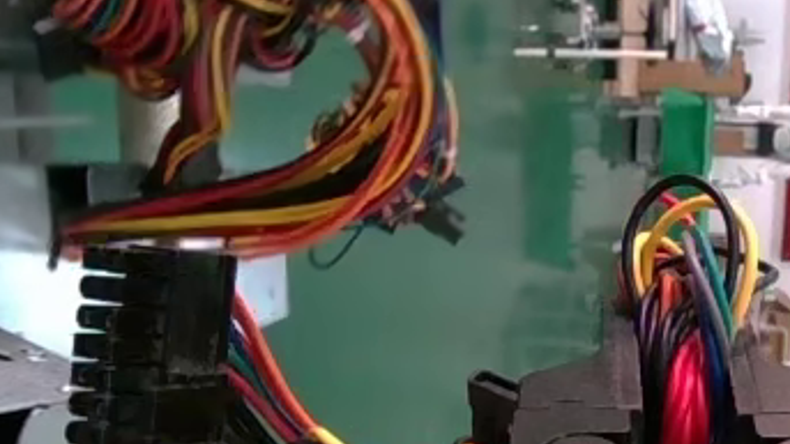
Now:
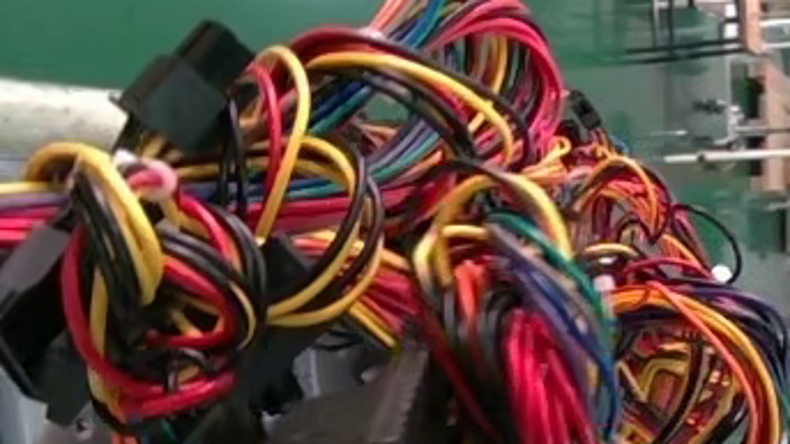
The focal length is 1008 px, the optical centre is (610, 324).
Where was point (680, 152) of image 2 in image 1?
[530, 47]
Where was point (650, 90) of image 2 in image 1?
out of view
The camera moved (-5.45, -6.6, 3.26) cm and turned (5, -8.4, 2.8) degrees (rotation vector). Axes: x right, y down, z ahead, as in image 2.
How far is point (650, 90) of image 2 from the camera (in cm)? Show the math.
Match in image 1: out of view, so can't triangulate
Depth by eye: about 419.5 cm
